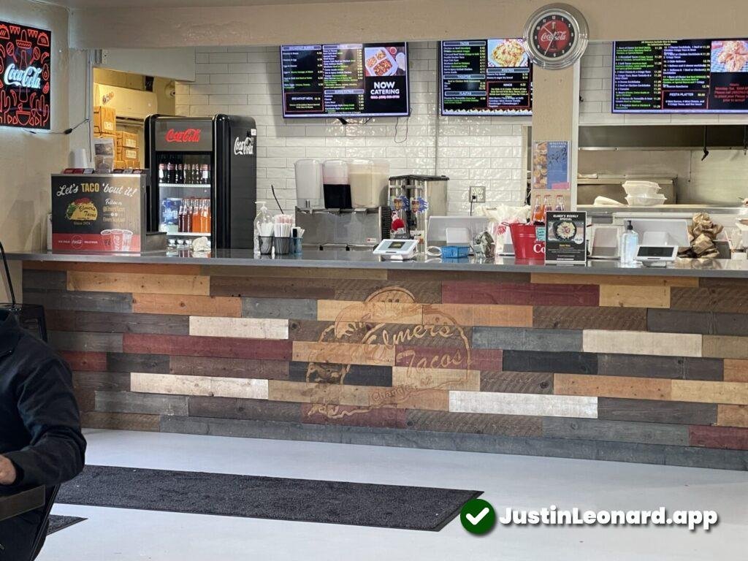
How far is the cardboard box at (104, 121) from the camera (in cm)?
868.0
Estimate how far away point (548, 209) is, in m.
6.352
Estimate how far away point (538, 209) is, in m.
6.102
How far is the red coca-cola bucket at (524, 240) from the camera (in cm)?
567.6
